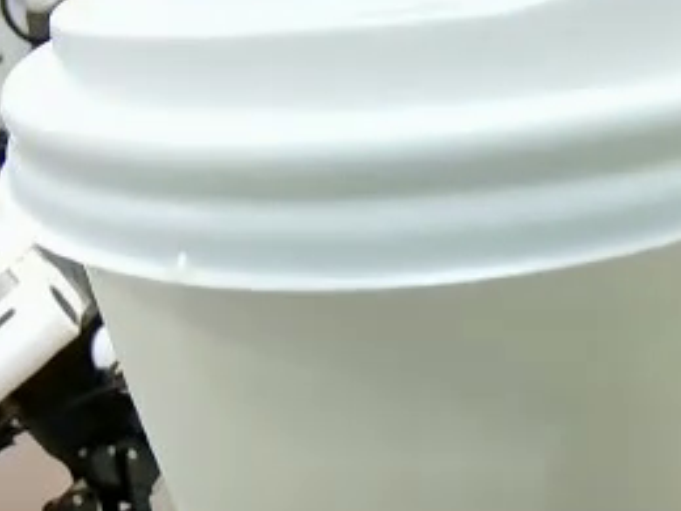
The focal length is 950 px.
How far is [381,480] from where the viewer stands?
7.2 centimetres

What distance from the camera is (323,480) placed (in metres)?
0.07

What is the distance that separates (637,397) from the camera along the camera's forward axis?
67 mm

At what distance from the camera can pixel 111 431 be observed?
529mm

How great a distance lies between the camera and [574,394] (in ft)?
0.22

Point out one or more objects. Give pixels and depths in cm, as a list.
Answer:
- cup [488,410]: 6.7 cm

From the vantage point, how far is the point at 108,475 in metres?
0.54

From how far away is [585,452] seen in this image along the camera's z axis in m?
0.07
